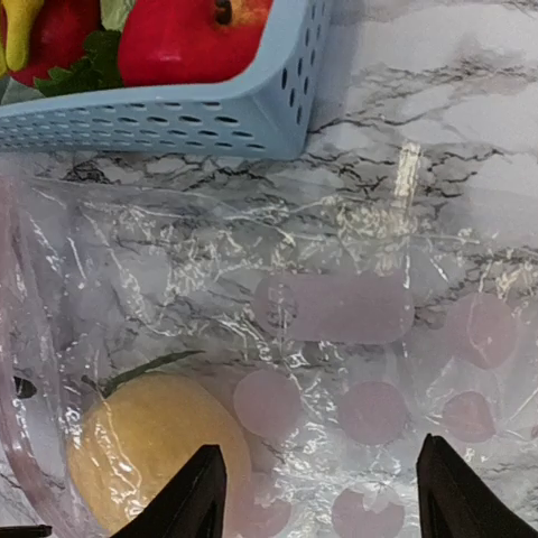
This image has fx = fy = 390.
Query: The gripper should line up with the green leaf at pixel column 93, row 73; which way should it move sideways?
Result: Left
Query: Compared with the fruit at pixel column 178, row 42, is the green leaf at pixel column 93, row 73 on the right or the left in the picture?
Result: Left
